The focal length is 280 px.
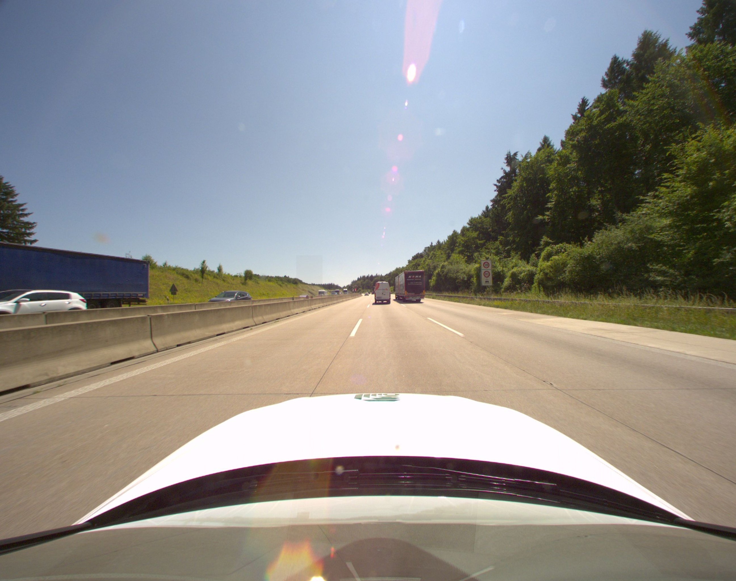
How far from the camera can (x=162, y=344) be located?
7.73m

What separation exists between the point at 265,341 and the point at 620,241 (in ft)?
65.1

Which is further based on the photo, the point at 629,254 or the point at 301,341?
the point at 629,254

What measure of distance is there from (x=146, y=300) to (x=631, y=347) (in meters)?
29.9

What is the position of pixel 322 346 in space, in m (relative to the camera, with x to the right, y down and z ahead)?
(-1.46, 1.62, 7.87)

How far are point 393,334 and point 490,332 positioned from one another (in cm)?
347

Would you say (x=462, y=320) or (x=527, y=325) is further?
(x=462, y=320)

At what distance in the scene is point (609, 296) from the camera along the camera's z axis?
13875mm

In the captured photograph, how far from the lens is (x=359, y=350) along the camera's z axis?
7289 mm

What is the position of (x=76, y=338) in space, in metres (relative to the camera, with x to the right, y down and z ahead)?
(-6.05, 1.01, 5.62)

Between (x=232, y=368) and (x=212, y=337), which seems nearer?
(x=232, y=368)

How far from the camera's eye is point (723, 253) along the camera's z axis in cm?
1095

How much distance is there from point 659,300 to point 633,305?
3.46 feet

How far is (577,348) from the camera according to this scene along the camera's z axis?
6911 millimetres

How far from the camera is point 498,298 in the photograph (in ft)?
86.5

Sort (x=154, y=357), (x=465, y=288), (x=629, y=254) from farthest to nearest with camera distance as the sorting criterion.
(x=465, y=288) → (x=629, y=254) → (x=154, y=357)

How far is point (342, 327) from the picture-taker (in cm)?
1201

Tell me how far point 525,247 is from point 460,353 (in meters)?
53.3

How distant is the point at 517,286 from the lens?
29065 mm

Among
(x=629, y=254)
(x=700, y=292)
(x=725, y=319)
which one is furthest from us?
(x=629, y=254)

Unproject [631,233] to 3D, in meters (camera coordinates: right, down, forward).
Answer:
(15.33, -3.25, 16.34)

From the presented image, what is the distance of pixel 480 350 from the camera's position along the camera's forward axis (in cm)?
689

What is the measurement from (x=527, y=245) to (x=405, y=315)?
4873 centimetres
